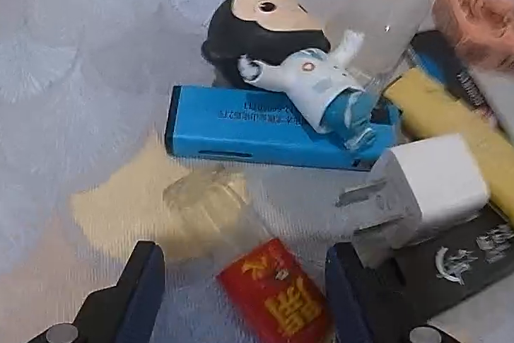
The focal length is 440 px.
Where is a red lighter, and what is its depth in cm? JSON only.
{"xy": [282, 317], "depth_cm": 11.2}
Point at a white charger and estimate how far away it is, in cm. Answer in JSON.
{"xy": [423, 196], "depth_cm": 11.4}
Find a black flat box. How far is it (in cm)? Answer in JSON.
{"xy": [473, 257], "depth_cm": 11.9}
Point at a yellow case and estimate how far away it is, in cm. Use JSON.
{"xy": [480, 150], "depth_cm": 13.1}
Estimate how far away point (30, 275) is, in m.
0.117
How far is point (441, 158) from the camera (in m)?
0.120
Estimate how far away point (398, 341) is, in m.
0.074
